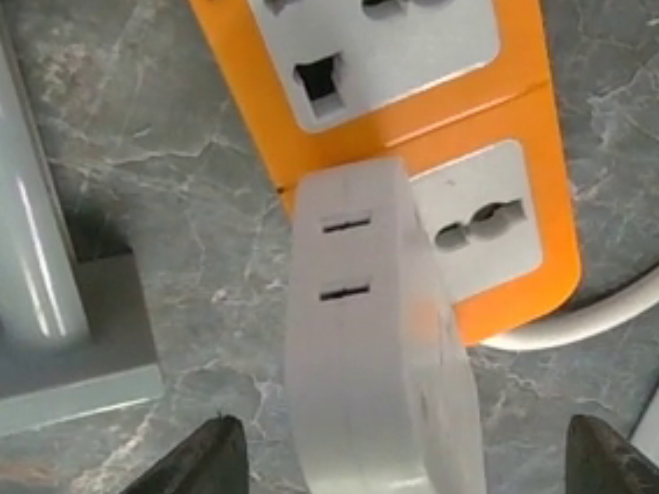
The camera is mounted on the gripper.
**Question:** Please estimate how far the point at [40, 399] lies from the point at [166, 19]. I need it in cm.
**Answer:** roughly 6.8 cm

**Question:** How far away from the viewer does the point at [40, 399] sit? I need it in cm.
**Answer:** roughly 17.7 cm

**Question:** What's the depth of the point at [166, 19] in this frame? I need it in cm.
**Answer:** roughly 17.5 cm

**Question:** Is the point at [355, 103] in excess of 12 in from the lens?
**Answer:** no

